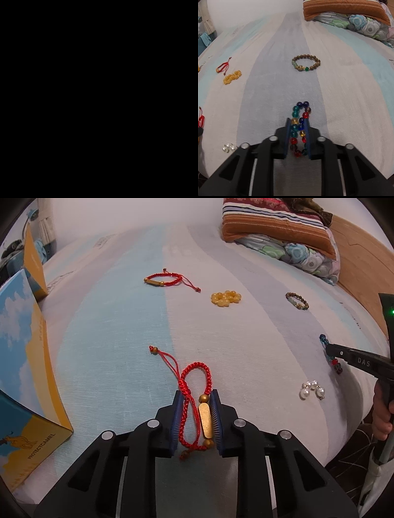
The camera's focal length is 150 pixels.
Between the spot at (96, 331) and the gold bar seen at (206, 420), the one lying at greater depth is the spot at (96, 331).
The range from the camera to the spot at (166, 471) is nine centimetres.
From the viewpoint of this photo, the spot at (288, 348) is seventeen centimetres away.
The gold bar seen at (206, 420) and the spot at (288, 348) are fifteen centimetres apart.
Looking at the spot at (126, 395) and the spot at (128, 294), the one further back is the spot at (128, 294).
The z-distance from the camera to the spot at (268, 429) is eleven centimetres.
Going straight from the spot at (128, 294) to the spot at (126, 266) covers eighteen centimetres.
